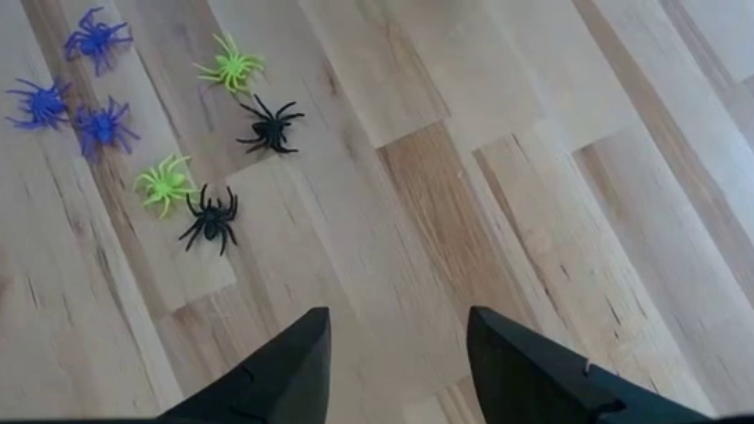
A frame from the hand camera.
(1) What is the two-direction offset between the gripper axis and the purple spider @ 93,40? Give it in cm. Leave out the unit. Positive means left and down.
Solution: [15.2, -7.6]
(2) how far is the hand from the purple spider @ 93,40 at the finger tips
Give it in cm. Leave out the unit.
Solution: 23.2
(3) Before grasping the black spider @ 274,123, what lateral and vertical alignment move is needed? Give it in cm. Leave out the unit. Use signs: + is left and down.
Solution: [5.7, -3.5]
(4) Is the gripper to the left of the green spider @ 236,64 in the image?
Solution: nope
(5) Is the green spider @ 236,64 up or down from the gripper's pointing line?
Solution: up
